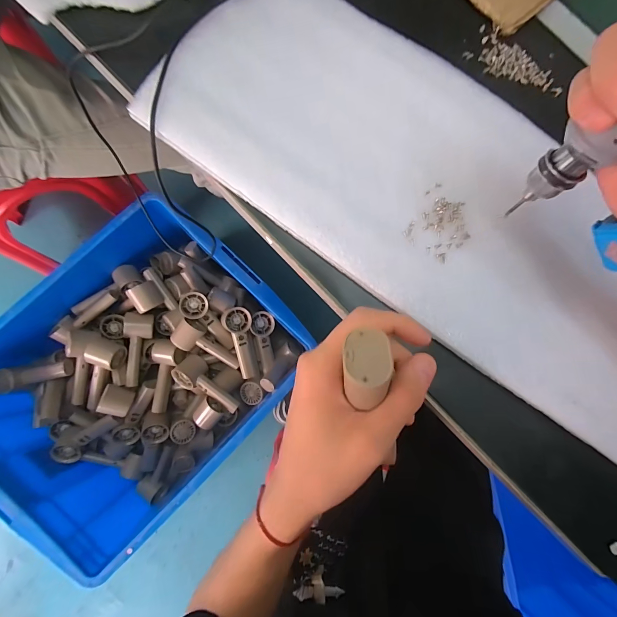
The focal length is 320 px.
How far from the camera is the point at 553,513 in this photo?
239mm

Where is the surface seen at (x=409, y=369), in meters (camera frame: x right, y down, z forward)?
(0.058, 0.035, 0.183)

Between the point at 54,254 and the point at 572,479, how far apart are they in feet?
4.29

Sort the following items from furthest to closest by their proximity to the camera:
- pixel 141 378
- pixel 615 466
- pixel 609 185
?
pixel 141 378, pixel 615 466, pixel 609 185

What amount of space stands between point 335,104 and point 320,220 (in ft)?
0.31

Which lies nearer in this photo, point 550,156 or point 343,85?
point 550,156

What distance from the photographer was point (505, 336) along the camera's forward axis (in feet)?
0.78

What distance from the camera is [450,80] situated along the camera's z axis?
10.25 inches

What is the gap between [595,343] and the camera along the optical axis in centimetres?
24.1

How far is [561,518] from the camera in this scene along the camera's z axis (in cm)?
23.8

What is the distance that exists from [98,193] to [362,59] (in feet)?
2.17

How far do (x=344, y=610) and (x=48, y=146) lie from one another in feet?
2.27

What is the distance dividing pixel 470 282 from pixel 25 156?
1.981ft

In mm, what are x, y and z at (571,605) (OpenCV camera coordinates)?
(672, 758, 822)

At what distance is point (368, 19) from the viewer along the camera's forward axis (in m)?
0.26

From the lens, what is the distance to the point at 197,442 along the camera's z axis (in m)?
0.78

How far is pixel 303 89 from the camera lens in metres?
0.25

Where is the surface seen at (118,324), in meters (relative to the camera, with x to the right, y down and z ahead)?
(-0.423, 0.035, 0.715)

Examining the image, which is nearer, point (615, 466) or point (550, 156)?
point (550, 156)

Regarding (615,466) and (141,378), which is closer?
(615,466)

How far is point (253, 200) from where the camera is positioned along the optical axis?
0.813ft

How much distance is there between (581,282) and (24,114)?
67.3cm

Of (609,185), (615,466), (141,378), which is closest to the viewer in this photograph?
(609,185)
